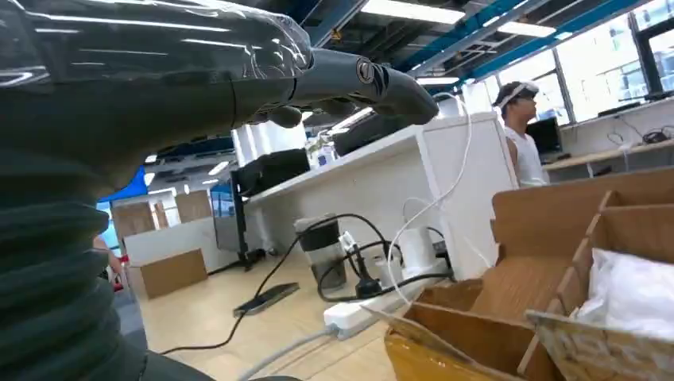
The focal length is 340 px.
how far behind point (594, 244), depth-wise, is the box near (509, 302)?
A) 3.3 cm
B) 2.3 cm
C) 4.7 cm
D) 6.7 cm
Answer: C) 4.7 cm
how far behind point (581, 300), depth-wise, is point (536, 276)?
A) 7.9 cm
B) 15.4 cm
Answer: A) 7.9 cm
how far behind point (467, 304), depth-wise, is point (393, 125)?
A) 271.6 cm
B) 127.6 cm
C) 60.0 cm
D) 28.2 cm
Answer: D) 28.2 cm
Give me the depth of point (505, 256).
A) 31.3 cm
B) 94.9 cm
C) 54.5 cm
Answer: A) 31.3 cm
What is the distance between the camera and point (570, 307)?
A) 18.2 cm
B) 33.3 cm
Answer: A) 18.2 cm
